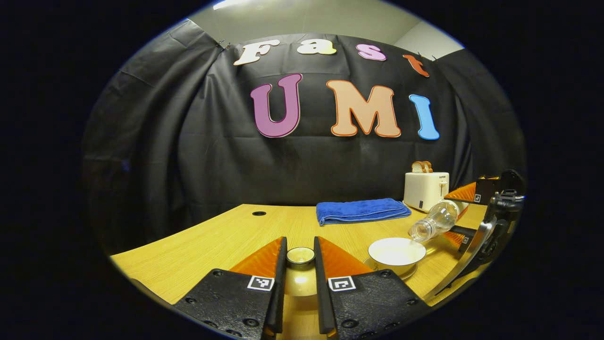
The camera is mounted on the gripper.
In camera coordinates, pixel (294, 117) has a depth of 568 mm.
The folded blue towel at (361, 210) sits 500 mm from the camera.
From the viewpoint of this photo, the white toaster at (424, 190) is 412 mm away.
